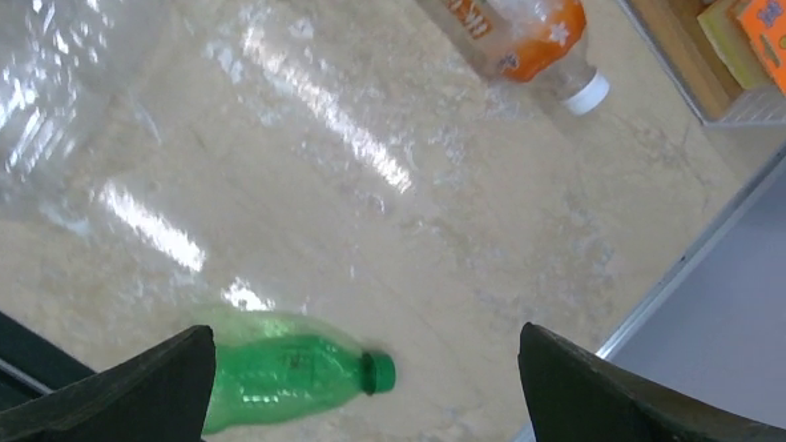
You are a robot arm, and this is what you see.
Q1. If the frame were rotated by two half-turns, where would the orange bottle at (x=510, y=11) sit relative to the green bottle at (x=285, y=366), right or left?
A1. right

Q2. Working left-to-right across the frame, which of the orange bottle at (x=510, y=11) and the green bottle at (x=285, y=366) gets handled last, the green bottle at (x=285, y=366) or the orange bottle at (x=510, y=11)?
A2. the orange bottle

